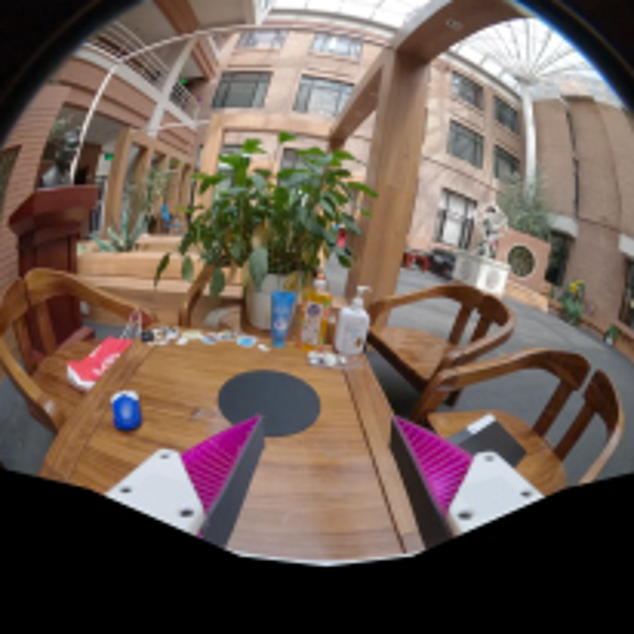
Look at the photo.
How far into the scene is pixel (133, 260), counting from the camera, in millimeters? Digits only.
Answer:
1911
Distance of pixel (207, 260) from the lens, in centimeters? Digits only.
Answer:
110.8
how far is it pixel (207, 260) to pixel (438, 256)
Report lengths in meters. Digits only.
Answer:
6.662
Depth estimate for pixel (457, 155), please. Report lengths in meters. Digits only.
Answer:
5.901
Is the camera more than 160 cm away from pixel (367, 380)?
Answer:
nope
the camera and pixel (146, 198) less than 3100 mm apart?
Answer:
nope
